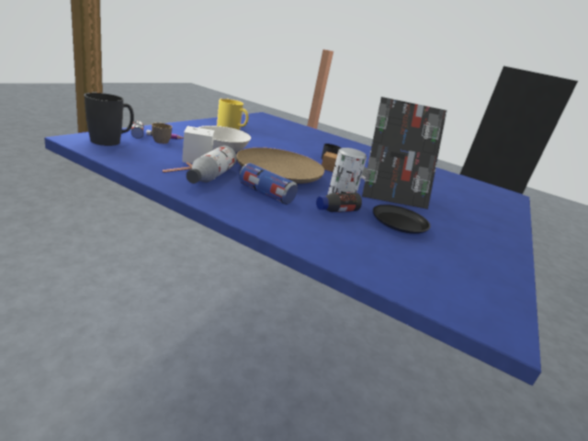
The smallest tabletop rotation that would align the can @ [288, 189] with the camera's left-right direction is 36°.
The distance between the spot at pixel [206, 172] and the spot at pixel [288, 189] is 183 mm.
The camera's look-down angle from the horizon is 26°.
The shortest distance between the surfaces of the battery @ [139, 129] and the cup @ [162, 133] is 22 mm.
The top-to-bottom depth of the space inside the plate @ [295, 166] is 28 mm.
